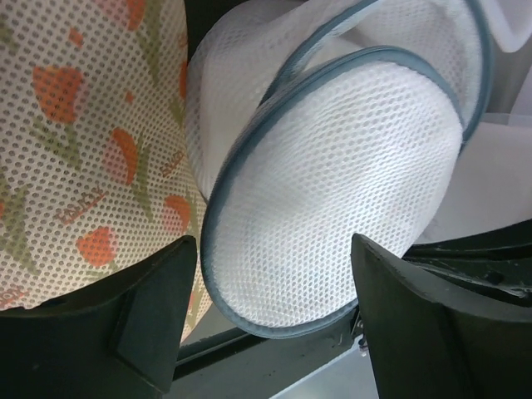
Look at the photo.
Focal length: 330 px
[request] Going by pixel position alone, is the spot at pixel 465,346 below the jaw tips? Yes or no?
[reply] yes
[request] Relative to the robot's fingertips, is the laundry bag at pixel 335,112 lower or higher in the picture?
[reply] higher
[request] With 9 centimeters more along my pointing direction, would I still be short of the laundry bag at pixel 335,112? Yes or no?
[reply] no
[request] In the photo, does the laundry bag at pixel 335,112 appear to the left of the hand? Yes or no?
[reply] no
